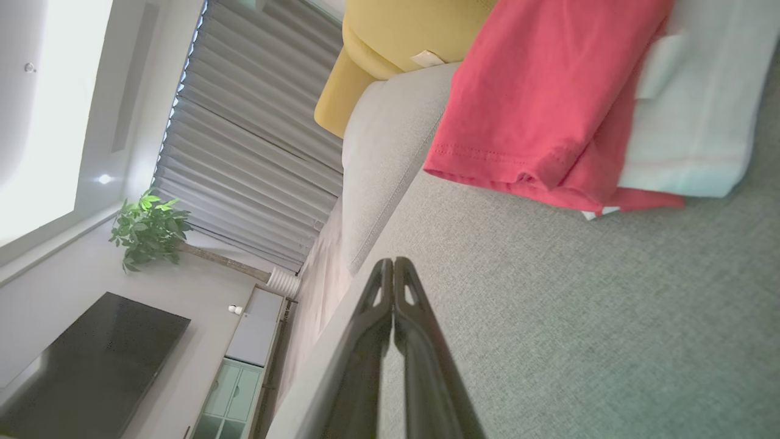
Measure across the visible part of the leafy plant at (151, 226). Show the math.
True span ≈ 76.4 cm
Opposite edges: (134, 271), (161, 202)
Apparent span = √((161 − 134)² + (271 − 202)²) = 74 px
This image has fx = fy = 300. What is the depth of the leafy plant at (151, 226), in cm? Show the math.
Distance from the camera = focal length × true span / apparent span = 300 × 76.4 / 74 = 309.7 cm
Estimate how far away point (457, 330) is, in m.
0.206
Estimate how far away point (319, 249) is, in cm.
347.9
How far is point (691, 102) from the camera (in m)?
0.119
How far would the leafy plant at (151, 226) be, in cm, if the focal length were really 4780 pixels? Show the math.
Distance from the camera = focal length × true span / apparent span = 4780 × 76.4 / 74 = 4935.0 cm
